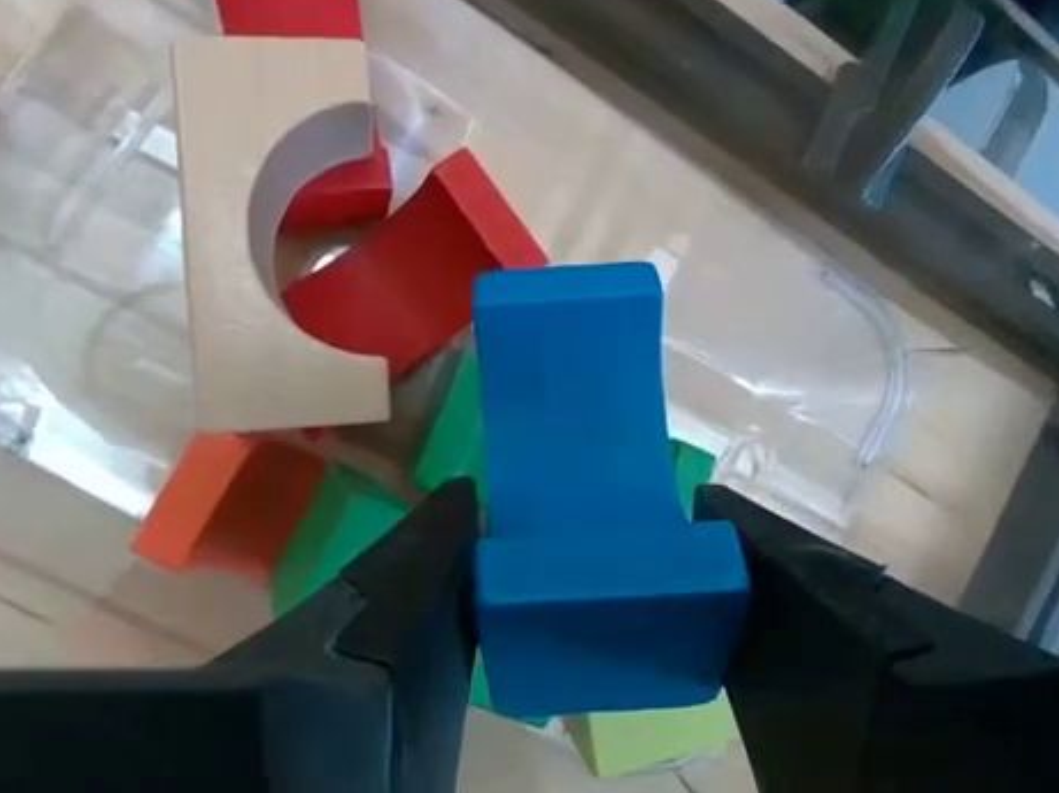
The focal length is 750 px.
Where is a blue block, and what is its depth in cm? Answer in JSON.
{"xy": [612, 584], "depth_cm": 8.0}
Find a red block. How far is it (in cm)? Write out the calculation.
Location: (235, 499)
Endpoints: (173, 474), (289, 540)
Size in the image = sqrt((289 - 173)^2 + (540 - 474)^2) = 133 px
True size: about 2.7 cm
Distance = focal length * true size / size in the image = 750 * 2.7 / 133 = 15.2 cm
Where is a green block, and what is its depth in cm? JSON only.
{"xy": [357, 511], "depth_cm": 13.8}
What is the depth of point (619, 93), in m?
0.19
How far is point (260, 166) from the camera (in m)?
0.14
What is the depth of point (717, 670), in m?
0.09
